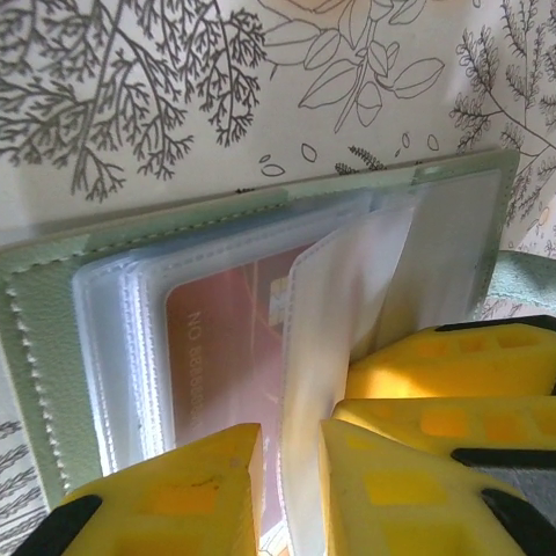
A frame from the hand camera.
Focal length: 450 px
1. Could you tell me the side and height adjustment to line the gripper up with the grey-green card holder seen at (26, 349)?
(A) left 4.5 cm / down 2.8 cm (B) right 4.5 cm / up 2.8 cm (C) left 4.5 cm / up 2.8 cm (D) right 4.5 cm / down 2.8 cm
C
